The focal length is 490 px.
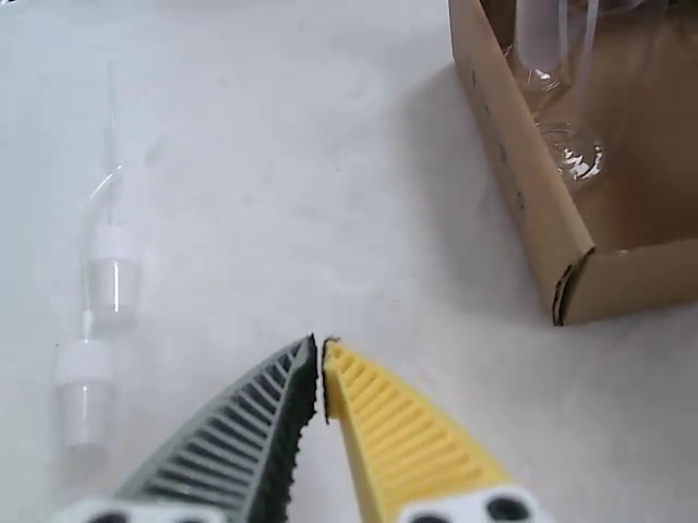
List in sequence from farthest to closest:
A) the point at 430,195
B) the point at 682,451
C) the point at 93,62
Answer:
1. the point at 93,62
2. the point at 430,195
3. the point at 682,451

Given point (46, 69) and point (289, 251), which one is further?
point (46, 69)

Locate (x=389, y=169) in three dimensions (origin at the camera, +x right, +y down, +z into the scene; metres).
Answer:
(0.021, -0.052, 0.273)

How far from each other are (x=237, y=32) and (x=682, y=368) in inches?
13.44

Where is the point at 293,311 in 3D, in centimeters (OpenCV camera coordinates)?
(-2.8, 2.3, 24.1)

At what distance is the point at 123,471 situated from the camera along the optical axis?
0.218m

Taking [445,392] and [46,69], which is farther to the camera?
[46,69]

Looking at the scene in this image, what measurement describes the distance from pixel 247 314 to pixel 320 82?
16.1 centimetres

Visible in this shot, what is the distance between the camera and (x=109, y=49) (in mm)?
380

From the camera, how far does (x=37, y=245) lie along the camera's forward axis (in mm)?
292

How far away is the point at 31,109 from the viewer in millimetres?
358

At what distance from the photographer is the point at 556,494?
189 mm

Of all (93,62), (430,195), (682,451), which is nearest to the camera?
(682,451)

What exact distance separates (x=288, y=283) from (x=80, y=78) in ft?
0.834

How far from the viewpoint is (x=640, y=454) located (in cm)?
19.2

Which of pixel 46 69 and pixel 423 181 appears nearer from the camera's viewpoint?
pixel 423 181

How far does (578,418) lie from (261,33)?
0.314 meters

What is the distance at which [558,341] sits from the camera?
216 mm

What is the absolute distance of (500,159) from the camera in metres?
0.256

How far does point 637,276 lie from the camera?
0.195m

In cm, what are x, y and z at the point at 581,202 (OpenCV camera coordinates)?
(12.2, -3.2, 26.2)

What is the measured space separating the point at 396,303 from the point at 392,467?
14.3 centimetres

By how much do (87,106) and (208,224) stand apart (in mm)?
155
